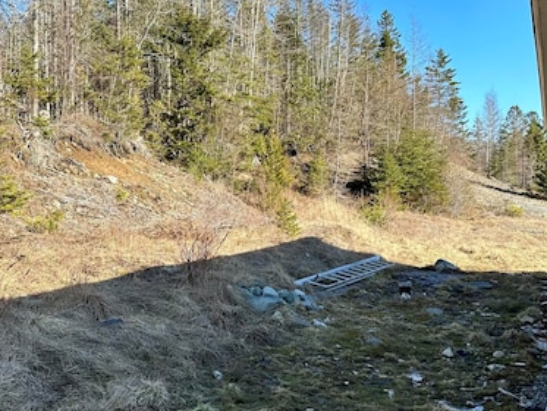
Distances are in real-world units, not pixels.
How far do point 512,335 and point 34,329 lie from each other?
4.78m

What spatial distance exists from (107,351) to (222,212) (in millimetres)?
6639

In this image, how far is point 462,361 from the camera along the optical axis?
5050 mm

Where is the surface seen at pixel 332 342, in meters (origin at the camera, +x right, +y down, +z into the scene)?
(0.58, 1.40, 5.49)

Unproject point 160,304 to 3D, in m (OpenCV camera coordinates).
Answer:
(-1.21, 1.05, 5.51)

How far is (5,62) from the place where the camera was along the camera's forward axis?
12203 millimetres

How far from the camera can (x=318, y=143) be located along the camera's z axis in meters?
19.2

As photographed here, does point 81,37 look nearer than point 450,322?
No

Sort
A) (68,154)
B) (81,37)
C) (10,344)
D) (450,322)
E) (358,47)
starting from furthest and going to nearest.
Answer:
(358,47), (81,37), (68,154), (450,322), (10,344)

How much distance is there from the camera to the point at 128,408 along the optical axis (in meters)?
3.47

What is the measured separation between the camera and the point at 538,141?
3100 cm

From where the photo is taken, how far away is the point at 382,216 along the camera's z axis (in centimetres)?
1487

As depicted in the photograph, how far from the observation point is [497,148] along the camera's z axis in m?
38.6

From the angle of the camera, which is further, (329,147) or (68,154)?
(329,147)

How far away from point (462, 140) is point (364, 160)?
15188mm

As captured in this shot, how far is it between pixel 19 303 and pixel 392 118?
19833 mm

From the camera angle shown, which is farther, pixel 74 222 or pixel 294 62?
pixel 294 62

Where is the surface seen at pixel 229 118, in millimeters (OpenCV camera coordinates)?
(-1235, -2388, 14443)

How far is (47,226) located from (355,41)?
71.4 feet

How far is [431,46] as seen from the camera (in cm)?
3016

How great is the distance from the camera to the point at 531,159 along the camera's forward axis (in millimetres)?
35648

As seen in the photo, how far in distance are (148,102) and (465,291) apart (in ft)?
31.6

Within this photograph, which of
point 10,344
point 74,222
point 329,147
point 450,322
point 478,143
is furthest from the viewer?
point 478,143
